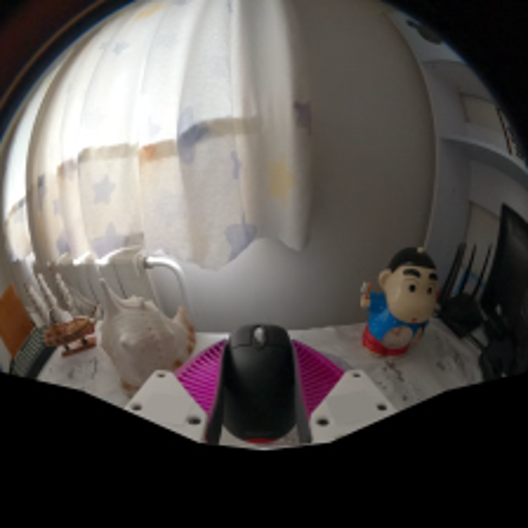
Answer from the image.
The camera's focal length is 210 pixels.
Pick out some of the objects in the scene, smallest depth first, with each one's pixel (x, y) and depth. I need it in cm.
1. white conch shell: [137, 338], 25.5 cm
2. cartoon boy figurine: [399, 314], 28.8 cm

